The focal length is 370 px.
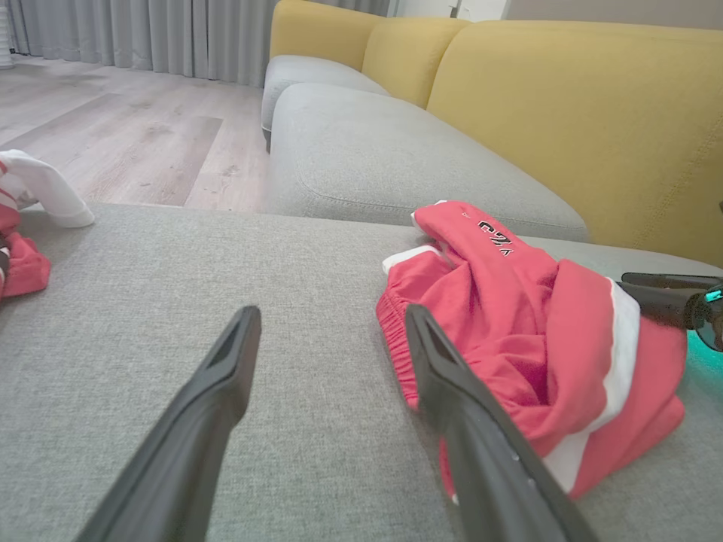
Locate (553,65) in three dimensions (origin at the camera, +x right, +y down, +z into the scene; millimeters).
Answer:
(449, -482, 906)

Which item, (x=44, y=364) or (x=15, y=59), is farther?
(x=15, y=59)

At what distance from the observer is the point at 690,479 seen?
0.19m

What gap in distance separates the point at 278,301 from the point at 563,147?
2.712ft

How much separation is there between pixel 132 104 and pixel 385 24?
59.52 inches

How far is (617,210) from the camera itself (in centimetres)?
70.4

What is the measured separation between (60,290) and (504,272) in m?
0.28

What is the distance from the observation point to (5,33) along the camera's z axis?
2.12 meters

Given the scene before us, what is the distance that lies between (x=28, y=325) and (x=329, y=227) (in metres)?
0.26

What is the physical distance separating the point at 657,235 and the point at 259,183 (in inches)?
46.53

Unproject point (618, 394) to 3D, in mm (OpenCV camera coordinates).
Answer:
(113, 55, 166)

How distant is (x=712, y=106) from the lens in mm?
589

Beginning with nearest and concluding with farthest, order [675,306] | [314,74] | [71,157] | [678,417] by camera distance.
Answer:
[678,417]
[675,306]
[71,157]
[314,74]

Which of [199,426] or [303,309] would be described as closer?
[199,426]

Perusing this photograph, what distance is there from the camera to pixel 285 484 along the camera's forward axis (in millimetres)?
145

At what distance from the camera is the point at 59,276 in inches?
8.65

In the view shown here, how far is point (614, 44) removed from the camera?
77.1 centimetres

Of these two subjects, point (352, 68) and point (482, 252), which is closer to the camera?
point (482, 252)

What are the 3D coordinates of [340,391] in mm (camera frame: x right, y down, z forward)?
(-11, 63, 189)

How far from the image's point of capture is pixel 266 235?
1.073 ft

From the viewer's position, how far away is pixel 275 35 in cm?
240.1

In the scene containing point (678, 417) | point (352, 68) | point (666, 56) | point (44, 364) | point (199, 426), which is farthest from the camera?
point (352, 68)

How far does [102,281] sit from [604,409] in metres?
0.28
